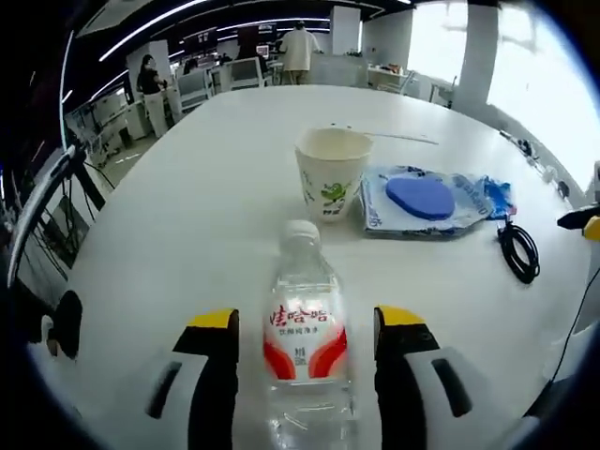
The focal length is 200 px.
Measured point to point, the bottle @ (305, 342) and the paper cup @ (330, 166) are 124 millimetres apart.
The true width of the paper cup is 58 millimetres.
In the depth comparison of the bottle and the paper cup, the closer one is the bottle.
